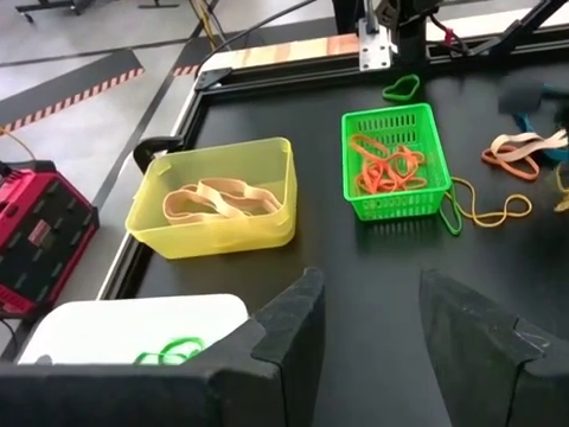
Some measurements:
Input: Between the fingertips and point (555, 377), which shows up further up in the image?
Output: the fingertips
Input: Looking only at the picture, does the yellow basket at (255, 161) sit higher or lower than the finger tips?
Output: higher
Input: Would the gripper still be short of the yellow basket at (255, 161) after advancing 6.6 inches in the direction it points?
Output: yep
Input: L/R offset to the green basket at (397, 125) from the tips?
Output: right: 2.6 inches
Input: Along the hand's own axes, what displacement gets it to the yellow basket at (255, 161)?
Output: left: 4.7 inches, down: 1.8 inches, forward: 15.4 inches
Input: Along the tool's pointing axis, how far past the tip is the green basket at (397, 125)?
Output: 16.6 inches
